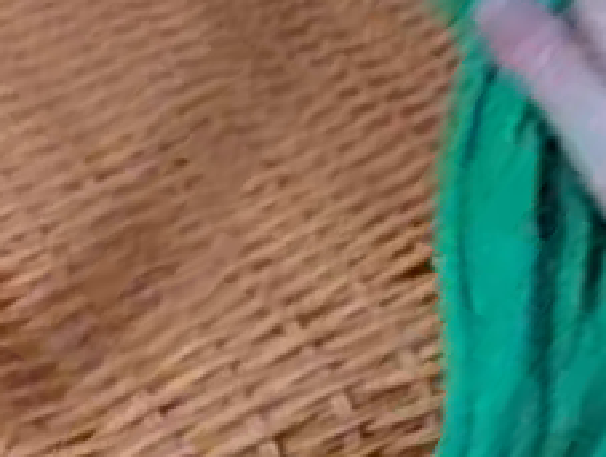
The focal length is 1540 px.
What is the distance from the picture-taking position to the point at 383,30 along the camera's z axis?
57.6 centimetres

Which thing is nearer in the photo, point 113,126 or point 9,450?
point 9,450

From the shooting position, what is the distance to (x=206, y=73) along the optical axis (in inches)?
21.51

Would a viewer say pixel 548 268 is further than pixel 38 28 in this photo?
No

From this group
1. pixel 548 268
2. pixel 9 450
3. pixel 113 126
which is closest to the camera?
pixel 9 450

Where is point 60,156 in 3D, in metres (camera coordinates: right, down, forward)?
(-0.081, -0.024, 0.511)

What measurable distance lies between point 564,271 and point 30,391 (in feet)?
0.54

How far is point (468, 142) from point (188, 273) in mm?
98

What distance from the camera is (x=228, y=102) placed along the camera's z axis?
0.54 meters

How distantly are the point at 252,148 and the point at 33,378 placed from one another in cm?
12.8

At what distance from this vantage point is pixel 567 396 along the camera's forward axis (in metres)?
0.50

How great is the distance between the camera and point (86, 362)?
0.45 meters

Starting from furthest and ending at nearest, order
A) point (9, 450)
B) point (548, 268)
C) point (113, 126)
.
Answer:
point (113, 126) > point (548, 268) > point (9, 450)

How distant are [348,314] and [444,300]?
0.105 ft

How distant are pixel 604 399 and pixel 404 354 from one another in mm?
80

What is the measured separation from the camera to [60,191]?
1.643 ft

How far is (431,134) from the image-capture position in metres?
0.54

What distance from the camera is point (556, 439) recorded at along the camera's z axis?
511mm

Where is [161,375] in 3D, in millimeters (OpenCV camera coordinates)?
(-41, 43, 451)

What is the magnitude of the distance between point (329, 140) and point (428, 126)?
0.115ft

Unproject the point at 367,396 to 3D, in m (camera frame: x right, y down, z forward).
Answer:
(0.019, 0.049, 0.453)

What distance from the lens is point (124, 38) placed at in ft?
1.83

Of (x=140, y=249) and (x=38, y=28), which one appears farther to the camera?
(x=38, y=28)
